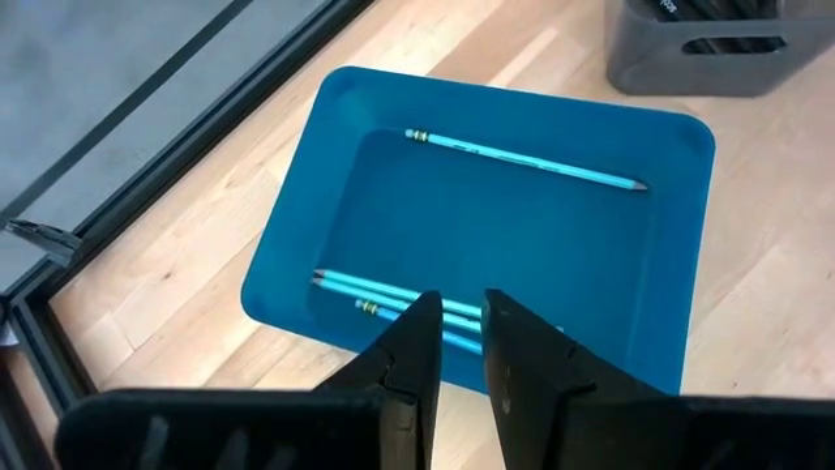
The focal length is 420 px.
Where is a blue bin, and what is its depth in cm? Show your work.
Position in the image: (679, 261)
Endpoints: (273, 209), (696, 269)
Size in pixels = sqrt((696 - 273)**2 + (269 - 209)**2) = 427 px
Real size ~ 25.7 cm
Distance from the camera = focal length * real size / size in pixels = 420 * 25.7 / 427 = 25.3 cm
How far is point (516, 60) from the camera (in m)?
0.36
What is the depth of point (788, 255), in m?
0.28
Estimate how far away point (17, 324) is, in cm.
34.7
